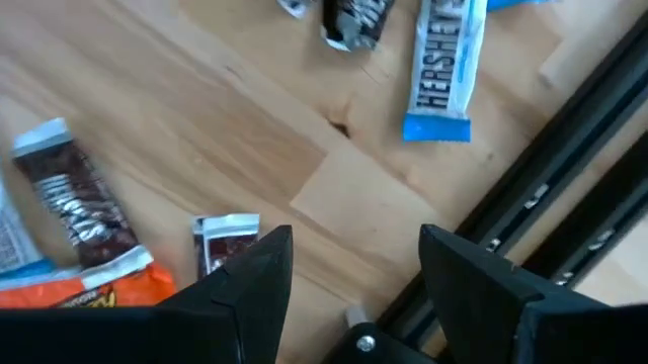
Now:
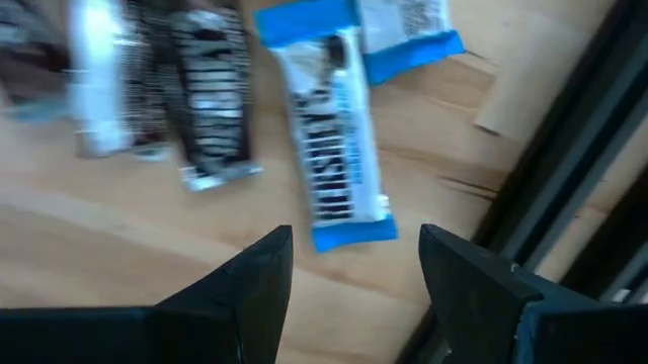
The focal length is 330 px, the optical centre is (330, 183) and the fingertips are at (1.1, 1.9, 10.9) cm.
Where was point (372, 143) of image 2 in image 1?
[478, 52]
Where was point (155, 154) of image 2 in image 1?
[298, 8]
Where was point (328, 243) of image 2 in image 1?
[413, 133]
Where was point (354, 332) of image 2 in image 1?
[393, 236]
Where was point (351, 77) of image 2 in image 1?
out of view
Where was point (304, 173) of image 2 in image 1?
[418, 61]
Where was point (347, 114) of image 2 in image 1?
[470, 21]
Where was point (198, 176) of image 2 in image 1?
[329, 38]
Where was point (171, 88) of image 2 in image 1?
out of view
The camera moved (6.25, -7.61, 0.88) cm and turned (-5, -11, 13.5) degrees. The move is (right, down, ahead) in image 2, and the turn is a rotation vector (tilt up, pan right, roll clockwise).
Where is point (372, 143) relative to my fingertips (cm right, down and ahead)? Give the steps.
Match in image 1: (478, 52)
Lens distortion: small
With the camera's turn undone = (478, 52) rotated by (5, 11, -13.5) degrees = (525, -44)
Shift in y = -44 - 143 = -187 px
Pixels from centre = -44 - 183 = -227 px
Depth = (focal length * move down - pixels from centre * move ahead) / shift = (330 * (-7.61) - (-227) * 0.88) / (-187) = (-2511.3 - (-199.76)) / (-187) = -2311.54 / (-187) = 12.4 cm
Right of the camera = (x - centre x) * depth / focal length = (372 - 330) * 12.4 / 330 = 1.6 cm
Down from the camera = (y - centre y) * depth / focal length = (143 - 183) * 12.4 / 330 = -1.5 cm
Offset = (right, down, depth) - fingertips = (1.6, -1.5, 12.4) - (1.1, 1.9, 10.9) = (0.5, -3.4, 1.5) cm
Would closing now pinch that exact spot? no
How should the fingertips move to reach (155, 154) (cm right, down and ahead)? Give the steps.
Match in image 1: (298, 8)
Lens distortion: small
With the camera's turn undone = (298, 8) rotated by (5, 11, -13.5) degrees = (316, -23)
Shift in y = -23 - 154 = -177 px
Pixels from centre = -23 - 183 = -206 px
Depth = (focal length * move down - pixels from centre * move ahead) / shift = (330 * (-7.61) - (-206) * 0.88) / (-177) = (-2511.3 - (-181.28)) / (-177) = -2330.02 / (-177) = 13.2 cm
Right of the camera = (x - centre x) * depth / focal length = (155 - 330) * 13.2 / 330 = -7.0 cm
Down from the camera = (y - centre y) * depth / focal length = (154 - 183) * 13.2 / 330 = -1.2 cm
Offset = (right, down, depth) - fingertips = (-7.0, -1.2, 13.2) - (1.1, 1.9, 10.9) = (-8.1, -3.1, 2.3) cm
Would closing now pinch that exact spot? no
